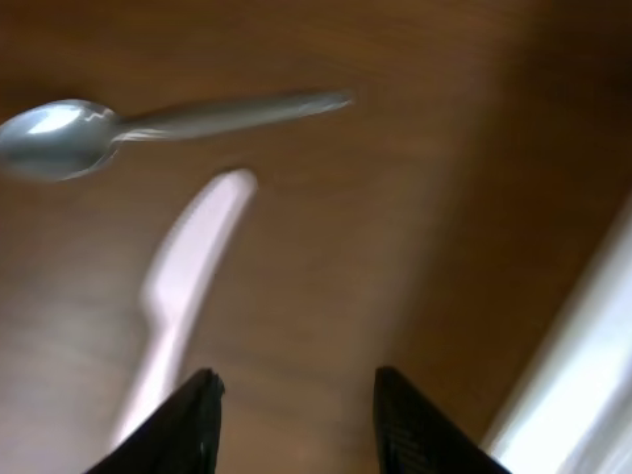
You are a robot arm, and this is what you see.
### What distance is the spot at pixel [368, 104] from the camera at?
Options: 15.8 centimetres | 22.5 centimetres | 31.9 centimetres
15.8 centimetres

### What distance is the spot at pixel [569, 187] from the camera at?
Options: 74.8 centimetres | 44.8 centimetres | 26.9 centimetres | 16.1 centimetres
16.1 centimetres

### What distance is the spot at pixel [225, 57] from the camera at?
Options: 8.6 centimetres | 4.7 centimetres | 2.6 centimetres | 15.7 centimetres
15.7 centimetres

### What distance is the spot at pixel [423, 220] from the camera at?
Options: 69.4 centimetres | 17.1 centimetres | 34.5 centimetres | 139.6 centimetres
17.1 centimetres

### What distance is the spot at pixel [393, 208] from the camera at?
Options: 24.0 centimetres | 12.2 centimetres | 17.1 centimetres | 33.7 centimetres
17.1 centimetres

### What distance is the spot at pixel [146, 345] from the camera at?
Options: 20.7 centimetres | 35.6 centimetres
20.7 centimetres

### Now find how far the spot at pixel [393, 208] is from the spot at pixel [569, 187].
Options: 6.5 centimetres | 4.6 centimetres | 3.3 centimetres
6.5 centimetres

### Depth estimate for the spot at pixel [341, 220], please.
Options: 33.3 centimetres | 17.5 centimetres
17.5 centimetres

